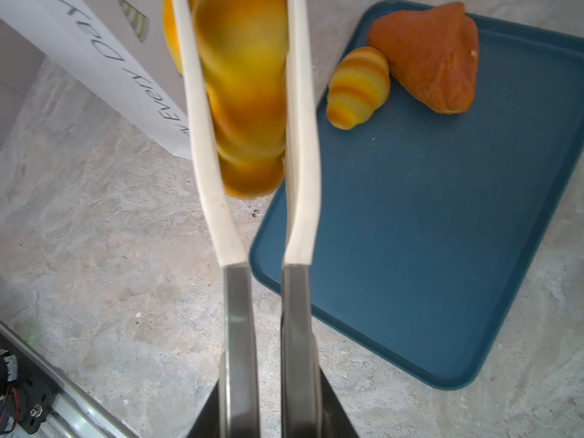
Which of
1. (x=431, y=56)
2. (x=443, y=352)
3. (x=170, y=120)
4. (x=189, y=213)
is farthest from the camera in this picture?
(x=189, y=213)

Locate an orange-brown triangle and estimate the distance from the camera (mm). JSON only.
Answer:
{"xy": [429, 57], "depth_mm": 293}

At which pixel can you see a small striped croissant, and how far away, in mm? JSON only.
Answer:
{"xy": [358, 89], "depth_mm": 298}

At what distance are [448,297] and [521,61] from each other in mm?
262

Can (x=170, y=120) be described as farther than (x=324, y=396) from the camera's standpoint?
Yes

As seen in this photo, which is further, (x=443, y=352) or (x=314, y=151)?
(x=443, y=352)

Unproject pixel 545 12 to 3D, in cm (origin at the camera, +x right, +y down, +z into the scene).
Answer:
(28.8, -22.0, 33.5)

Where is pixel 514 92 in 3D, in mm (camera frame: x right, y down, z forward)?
(245, -130, 313)

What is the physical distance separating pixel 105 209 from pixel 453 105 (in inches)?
19.20

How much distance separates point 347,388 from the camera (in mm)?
278

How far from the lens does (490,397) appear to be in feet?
0.861

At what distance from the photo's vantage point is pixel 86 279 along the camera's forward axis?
346 millimetres

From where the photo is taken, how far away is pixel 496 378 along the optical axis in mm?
265

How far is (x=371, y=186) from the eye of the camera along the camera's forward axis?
0.314 m

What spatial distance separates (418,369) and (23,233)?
62.5 centimetres

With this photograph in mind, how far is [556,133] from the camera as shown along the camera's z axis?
0.300m

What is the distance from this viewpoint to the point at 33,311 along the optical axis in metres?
0.348

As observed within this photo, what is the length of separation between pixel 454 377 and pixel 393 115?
0.932ft

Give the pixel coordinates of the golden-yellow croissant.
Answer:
[247,106]

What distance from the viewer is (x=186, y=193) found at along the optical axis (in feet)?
1.152
